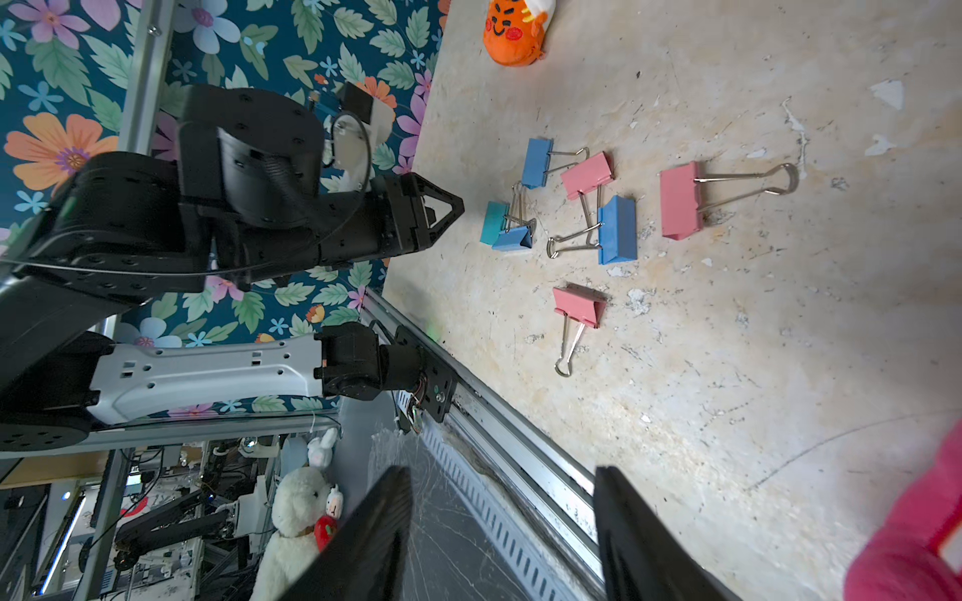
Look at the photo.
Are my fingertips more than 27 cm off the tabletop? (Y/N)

N

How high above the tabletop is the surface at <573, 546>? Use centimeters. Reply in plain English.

The surface at <573, 546> is 0.0 cm above the tabletop.

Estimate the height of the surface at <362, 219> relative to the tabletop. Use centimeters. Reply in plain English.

The surface at <362, 219> is 18.4 cm above the tabletop.

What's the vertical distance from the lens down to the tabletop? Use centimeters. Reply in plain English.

The camera is 27.3 cm above the tabletop.

